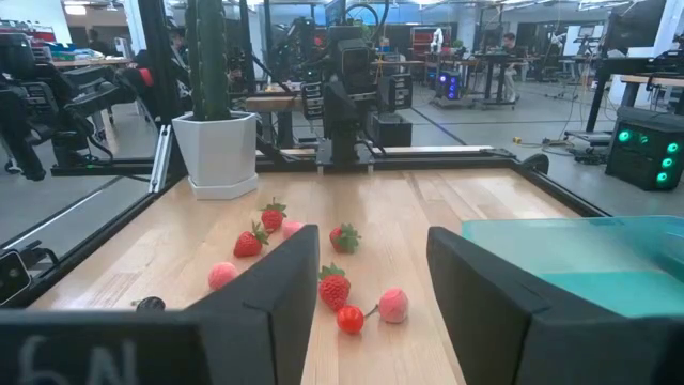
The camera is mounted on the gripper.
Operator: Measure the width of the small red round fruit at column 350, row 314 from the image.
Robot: Roughly 25 millimeters
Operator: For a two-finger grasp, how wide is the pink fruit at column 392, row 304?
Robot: Roughly 28 millimeters
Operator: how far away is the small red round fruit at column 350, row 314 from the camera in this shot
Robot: Roughly 319 millimeters
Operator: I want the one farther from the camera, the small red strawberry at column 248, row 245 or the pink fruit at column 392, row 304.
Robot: The small red strawberry
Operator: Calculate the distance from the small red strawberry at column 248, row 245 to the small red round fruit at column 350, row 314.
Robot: Roughly 184 millimeters
